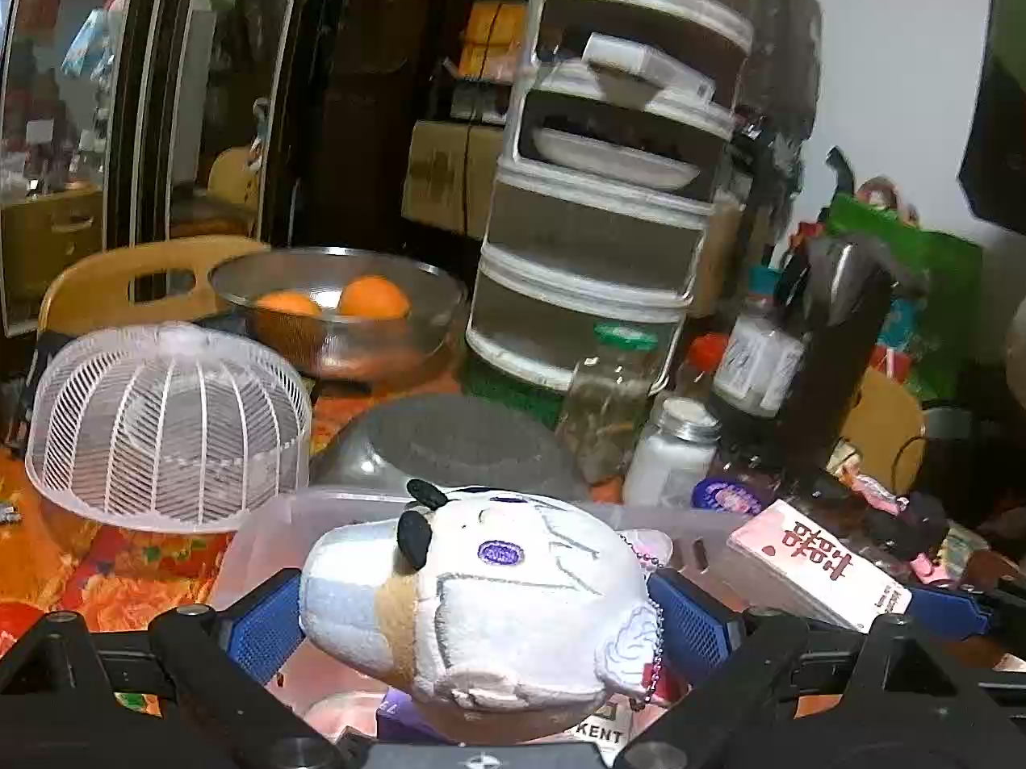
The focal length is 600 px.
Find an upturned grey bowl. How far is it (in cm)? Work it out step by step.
Pixel: (454, 441)
Endpoints: (331, 441), (567, 449)
Apparent size = sqrt((567 - 331)**2 + (449 - 441)**2) = 236 px
True size ~ 18.3 cm
Distance from the camera = focal length * true size / apparent size = 600 * 18.3 / 236 = 46.5 cm
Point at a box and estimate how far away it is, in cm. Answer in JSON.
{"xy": [817, 562], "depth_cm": 17.8}
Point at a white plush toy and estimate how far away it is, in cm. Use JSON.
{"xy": [478, 595], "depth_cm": 11.5}
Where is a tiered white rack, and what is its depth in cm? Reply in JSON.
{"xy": [607, 191], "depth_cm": 51.0}
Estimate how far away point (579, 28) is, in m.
0.449
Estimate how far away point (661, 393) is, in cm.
51.9
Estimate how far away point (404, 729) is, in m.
0.252
